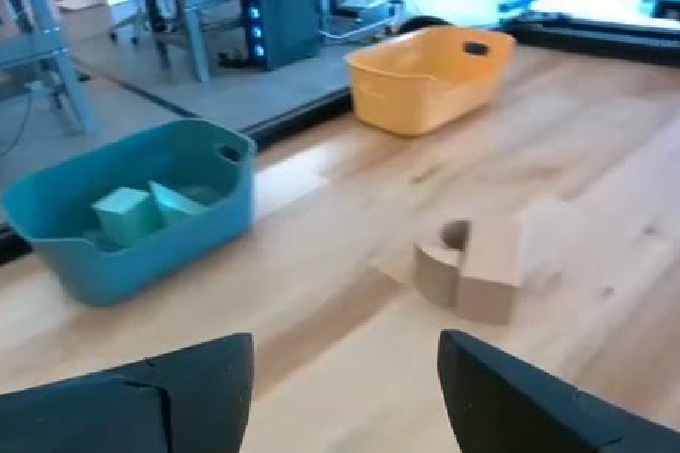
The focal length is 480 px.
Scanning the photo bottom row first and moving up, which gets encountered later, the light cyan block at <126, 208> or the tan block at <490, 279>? the light cyan block
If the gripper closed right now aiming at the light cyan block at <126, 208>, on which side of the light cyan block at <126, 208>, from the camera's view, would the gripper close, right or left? right
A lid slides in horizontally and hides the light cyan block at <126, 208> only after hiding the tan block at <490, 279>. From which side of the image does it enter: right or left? right
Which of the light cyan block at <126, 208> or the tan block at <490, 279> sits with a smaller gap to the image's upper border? the light cyan block
